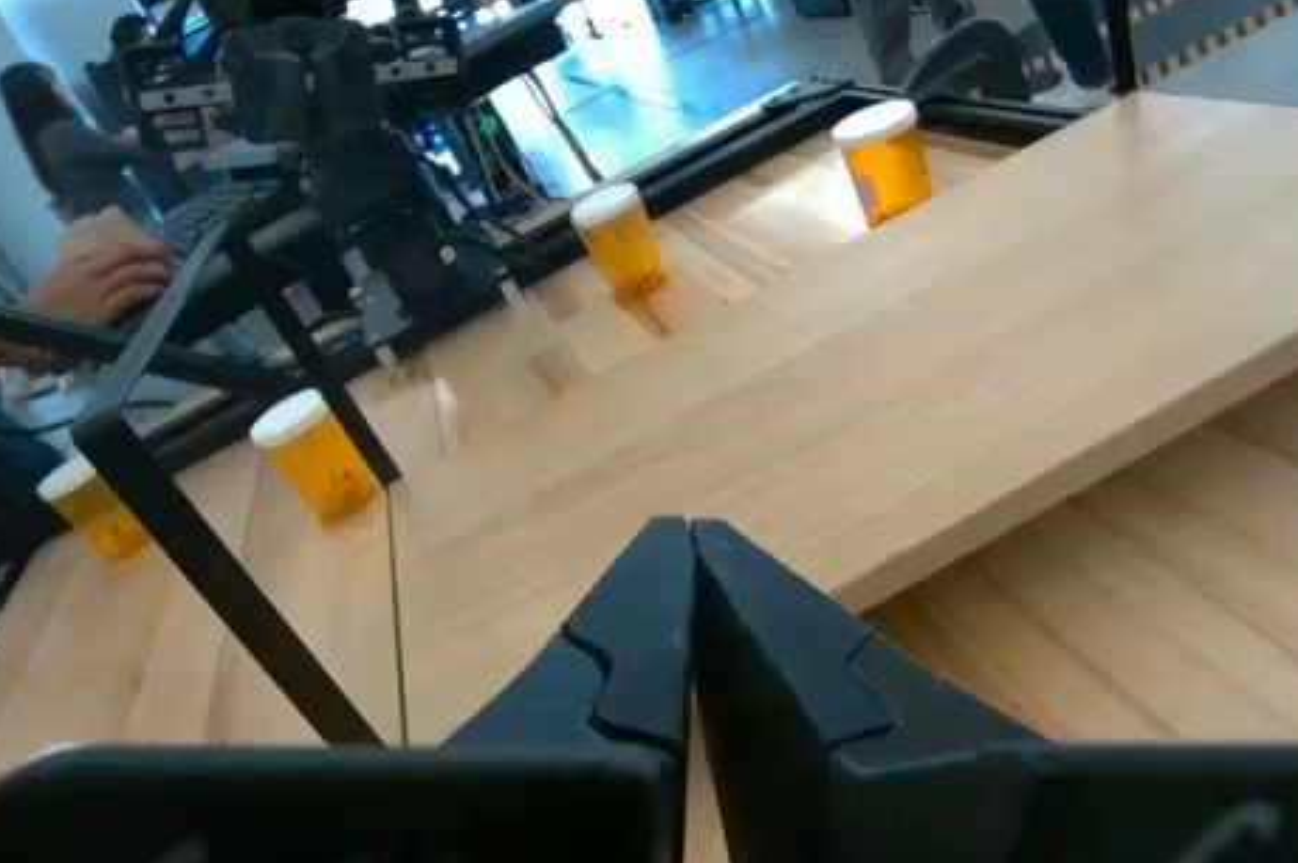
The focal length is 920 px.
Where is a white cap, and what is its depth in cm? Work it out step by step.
Location: (876, 122)
Edge pixels: (833, 137), (916, 110)
Size in pixels = sqrt((916 - 833)^2 + (137 - 110)^2) = 87 px
Actual size ≈ 4.6 cm
Distance from the camera = focal length * actual size / size in pixels = 920 * 4.6 / 87 = 48.6 cm
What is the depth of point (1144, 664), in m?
0.246
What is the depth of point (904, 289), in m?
0.378
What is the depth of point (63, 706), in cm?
47.9
